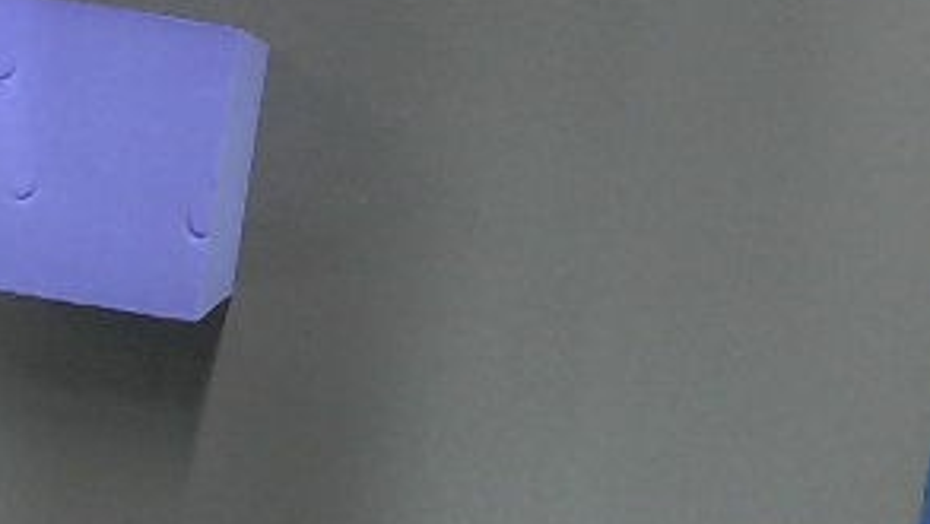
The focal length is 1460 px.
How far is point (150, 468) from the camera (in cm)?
35.3
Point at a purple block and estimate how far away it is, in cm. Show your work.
Location: (90, 131)
Opposite edges: (64, 301), (112, 6)
Size in the image = sqrt((112 - 64)^2 + (301 - 6)^2) = 299 px
Actual size ≈ 6.0 cm
Distance from the camera = focal length * actual size / size in the image = 1460 * 6.0 / 299 = 29.3 cm
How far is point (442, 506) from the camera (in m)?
0.349
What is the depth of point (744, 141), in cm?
34.7
